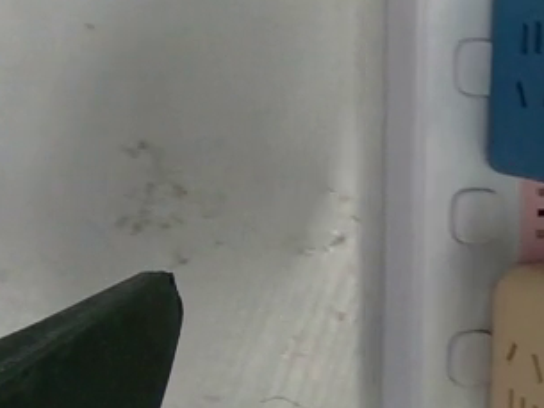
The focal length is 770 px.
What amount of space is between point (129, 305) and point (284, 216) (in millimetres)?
104

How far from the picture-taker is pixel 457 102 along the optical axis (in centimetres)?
20.7

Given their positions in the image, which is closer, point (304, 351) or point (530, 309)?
point (530, 309)

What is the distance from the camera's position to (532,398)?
19.1cm

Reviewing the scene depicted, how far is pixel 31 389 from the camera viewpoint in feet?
0.345

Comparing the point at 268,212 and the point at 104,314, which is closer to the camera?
the point at 104,314

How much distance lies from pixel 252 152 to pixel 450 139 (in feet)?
0.190

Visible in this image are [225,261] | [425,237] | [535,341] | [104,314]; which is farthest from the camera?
[225,261]

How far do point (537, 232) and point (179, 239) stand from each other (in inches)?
4.07

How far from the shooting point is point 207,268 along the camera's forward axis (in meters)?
0.232

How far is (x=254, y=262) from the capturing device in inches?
9.22

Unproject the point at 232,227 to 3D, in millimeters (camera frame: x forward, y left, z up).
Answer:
(232, 10, -7)

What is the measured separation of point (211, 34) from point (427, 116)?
6.5 centimetres

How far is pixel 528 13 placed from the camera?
0.185m

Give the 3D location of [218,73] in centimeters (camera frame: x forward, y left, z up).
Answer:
(22.5, 1.4, 3.7)

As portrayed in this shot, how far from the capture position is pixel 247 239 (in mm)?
233

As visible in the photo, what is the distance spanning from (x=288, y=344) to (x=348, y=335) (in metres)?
0.019

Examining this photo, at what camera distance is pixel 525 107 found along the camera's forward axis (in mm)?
188

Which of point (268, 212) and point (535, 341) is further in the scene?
point (268, 212)

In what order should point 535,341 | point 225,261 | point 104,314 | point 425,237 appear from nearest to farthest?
point 104,314, point 535,341, point 425,237, point 225,261

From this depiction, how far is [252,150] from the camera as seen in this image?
0.229 m

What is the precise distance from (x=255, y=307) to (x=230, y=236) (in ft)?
0.075

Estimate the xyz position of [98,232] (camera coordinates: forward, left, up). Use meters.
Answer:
(0.225, 0.046, -0.008)
